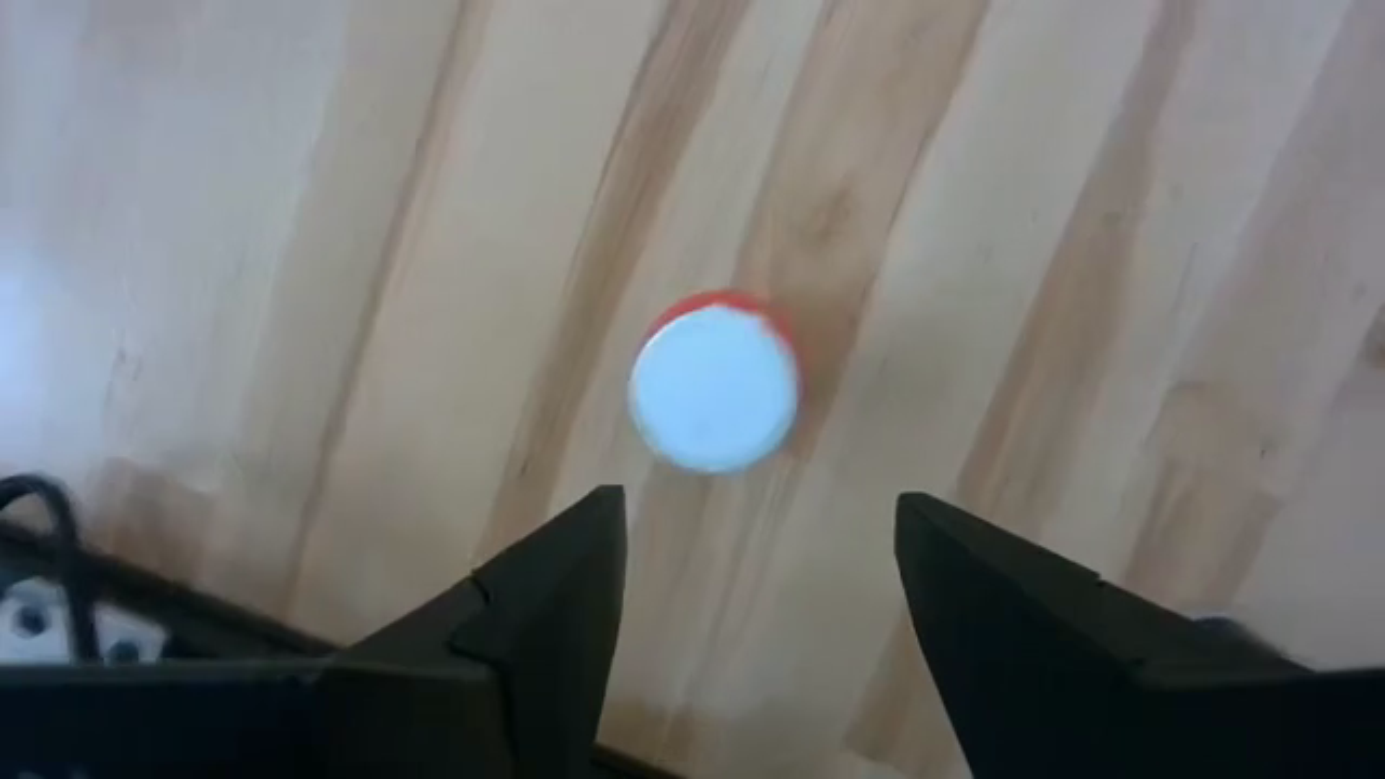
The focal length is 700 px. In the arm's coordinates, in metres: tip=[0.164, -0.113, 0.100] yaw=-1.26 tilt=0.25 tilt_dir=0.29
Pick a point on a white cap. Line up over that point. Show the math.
White cap: at (715, 377)
Where the gripper would land: (733, 425)
Offset right in the image ≈ -0.007 m
Offset up in the image ≈ 0.021 m
Image right, in the arm's axes = (cos(yaw), sin(yaw)) = (cos(-1.26), sin(-1.26)) = (0.306, -0.952)
Image up, in the arm's axes = (-sin(yaw), cos(yaw)) = (0.952, 0.306)
Move = offset right · image right + offset up · image up = -0.007 · (0.306, -0.952) + 0.021 · (0.952, 0.306) = (0.018, 0.013) m
Target = tip + move = (0.164, -0.113) + (0.018, 0.013) = (0.182, -0.100) m
Length of the move = √(0.018² + 0.013²) = 0.022 m
Lined up to begin with (within 0.02 m)? 0.022 ≥ 0.02, so no
